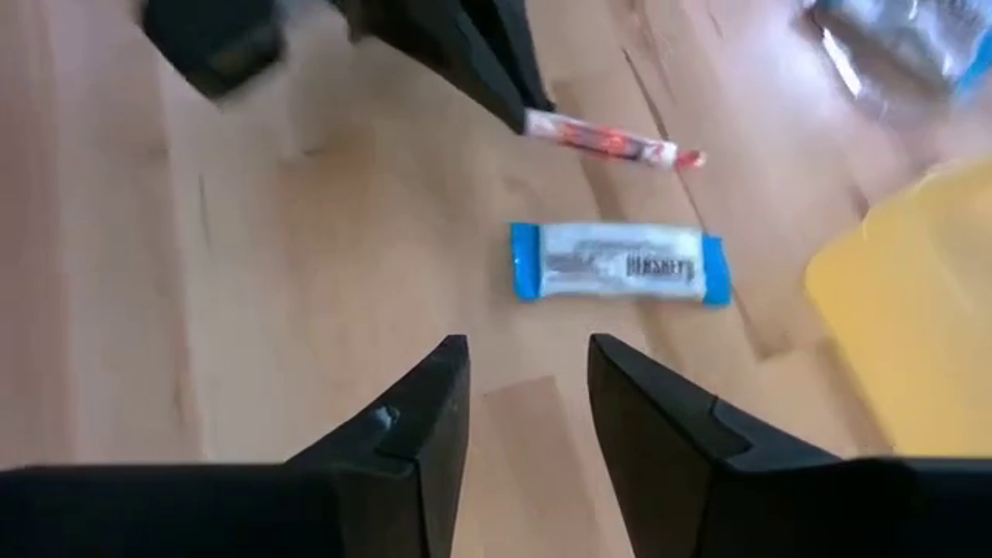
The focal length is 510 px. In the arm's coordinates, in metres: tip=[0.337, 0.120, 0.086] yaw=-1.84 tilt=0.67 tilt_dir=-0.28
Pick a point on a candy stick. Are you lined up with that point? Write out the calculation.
Candy stick: pixel (552, 126)
Spot straight below the gripper: (518, 397)
Gap right in the picture ≈ 0.012 m
Gap up in the picture ≈ 0.100 m
Picture right, in the arm's axes = (cos(yaw), sin(yaw)) = (cos(-1.84), sin(-1.84)) = (-0.266, -0.964)
Picture up, in the arm's axes = (-sin(yaw), cos(yaw)) = (0.964, -0.266)
Move = gap right × picture right + gap up × picture up = 0.012 × (-0.266, -0.964) + 0.100 × (0.964, -0.266) = (0.093, -0.038) m
New position = tip + move = (0.337, 0.120) + (0.093, -0.038) = (0.430, 0.082) m
Length of the move = √(0.093² + (-0.038)²) = 0.100 m
Lined up (within 0.02 m)? 0.100 ≥ 0.02, so no
